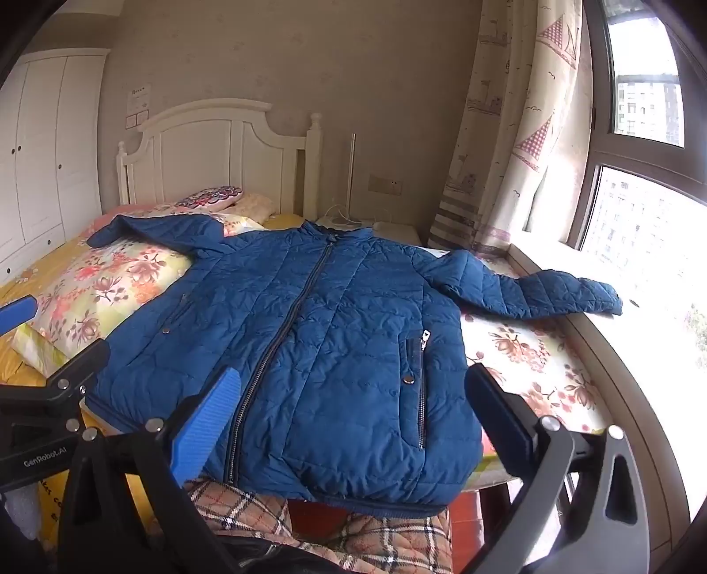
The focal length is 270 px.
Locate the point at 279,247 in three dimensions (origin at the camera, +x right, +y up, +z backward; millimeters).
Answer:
(-175, 103, -631)

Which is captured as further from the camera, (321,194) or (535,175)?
(321,194)

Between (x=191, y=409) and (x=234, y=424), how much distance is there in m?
0.197

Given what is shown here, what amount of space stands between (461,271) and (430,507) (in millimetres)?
434

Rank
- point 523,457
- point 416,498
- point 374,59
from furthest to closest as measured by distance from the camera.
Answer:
point 374,59 > point 416,498 > point 523,457

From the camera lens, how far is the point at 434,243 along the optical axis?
1165 mm

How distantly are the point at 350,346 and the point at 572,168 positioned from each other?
113.5cm

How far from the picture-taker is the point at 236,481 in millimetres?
210

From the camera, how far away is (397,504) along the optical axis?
0.718ft

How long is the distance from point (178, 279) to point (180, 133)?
55.19 inches

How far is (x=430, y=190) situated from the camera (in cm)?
134.7

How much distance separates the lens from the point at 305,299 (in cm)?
44.5

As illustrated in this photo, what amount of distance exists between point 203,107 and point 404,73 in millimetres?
1127

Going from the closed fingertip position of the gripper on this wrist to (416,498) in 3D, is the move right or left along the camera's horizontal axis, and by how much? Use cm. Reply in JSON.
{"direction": "right", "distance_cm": 6.5}

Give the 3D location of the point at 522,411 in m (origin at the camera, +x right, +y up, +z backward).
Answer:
(0.059, -0.042, -0.075)

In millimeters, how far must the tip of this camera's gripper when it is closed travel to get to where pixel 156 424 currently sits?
92

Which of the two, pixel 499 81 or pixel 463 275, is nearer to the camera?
pixel 463 275

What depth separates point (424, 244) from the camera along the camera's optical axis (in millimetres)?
1466

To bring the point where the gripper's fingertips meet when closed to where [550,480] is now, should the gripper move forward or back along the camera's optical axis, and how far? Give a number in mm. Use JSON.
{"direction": "back", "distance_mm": 86}

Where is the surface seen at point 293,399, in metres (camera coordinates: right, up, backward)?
(-0.061, -0.114, -0.265)

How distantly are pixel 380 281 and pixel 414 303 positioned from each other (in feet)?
0.291

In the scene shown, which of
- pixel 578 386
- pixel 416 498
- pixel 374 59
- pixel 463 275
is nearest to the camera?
pixel 416 498

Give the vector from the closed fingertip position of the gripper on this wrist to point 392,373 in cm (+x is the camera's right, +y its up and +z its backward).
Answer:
(4.6, -6.3, -18.8)

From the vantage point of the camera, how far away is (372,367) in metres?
0.320

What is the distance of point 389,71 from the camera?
104.3 cm

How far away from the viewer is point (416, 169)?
4.263 feet

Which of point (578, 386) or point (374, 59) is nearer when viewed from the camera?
point (578, 386)
